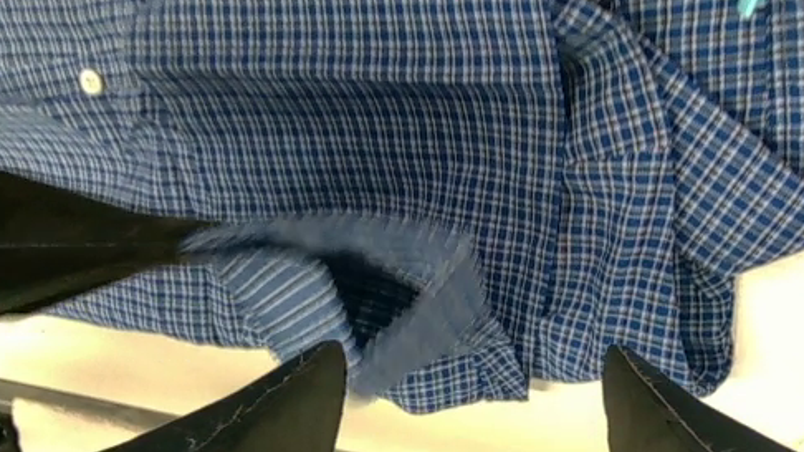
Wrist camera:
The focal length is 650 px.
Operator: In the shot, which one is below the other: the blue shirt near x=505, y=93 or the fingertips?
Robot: The fingertips.
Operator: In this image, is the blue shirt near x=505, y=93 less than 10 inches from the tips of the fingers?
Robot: Yes.
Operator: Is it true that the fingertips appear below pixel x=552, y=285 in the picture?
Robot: Yes.
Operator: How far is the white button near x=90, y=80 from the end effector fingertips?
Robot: About 0.279 metres.
